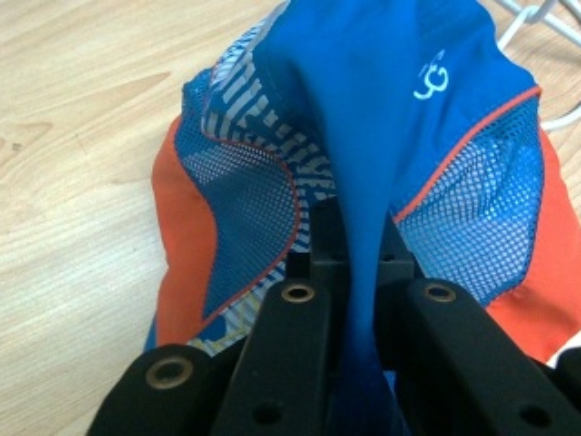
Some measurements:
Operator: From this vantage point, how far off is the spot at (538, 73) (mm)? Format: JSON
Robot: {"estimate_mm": 249}
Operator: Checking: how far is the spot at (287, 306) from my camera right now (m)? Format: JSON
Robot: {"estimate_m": 0.071}
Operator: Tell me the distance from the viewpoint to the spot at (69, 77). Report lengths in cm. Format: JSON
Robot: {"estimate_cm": 23.4}
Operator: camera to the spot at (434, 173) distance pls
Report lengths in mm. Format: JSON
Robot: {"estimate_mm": 126}
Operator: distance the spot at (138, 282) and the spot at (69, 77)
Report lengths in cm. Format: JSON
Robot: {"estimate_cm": 13.2}
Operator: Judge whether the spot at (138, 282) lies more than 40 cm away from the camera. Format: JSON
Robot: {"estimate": false}
